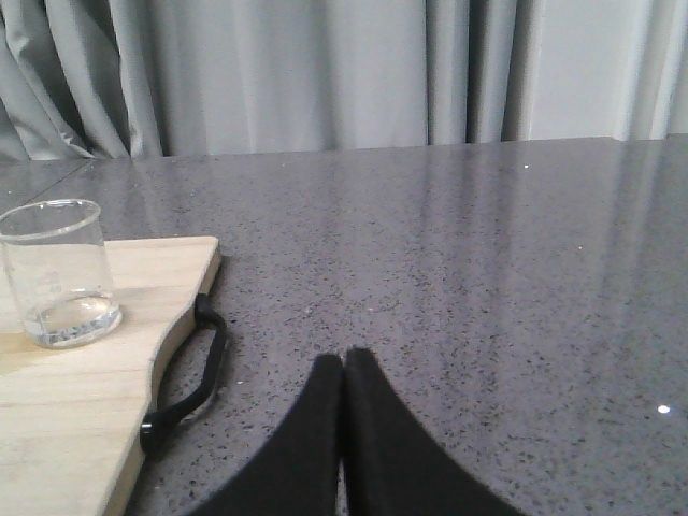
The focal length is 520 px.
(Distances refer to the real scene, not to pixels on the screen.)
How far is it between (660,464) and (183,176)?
20.52 inches

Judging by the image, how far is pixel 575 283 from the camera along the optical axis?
1.121 feet

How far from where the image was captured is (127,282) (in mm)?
322

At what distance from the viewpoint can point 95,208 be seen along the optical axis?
0.27 metres

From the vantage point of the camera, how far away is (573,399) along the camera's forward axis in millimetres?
241

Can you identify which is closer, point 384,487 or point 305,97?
point 384,487

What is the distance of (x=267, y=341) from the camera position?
0.957ft

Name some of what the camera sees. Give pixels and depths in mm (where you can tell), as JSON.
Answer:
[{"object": "black strap handle", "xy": [216, 358], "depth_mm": 258}, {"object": "beaker", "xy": [59, 273]}]

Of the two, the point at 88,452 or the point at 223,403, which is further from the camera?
the point at 223,403

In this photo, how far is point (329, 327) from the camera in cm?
30.2

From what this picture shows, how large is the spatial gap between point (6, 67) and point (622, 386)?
701 millimetres

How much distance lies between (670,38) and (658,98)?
0.07 metres

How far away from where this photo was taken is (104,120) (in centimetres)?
65.6

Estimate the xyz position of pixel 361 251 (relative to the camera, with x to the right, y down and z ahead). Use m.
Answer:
(0.010, 0.003, 0.398)

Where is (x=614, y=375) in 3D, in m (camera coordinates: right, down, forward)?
(0.129, 0.062, 0.257)

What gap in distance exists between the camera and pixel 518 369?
0.26 metres

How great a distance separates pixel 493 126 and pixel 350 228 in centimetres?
35.9

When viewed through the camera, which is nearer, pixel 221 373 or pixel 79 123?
pixel 221 373
